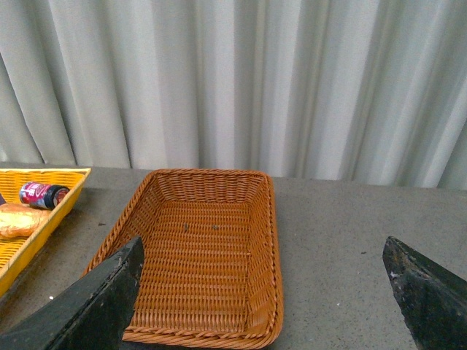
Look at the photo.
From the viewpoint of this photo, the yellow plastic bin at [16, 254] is 0.391 m away.
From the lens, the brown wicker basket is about 0.419 m away.
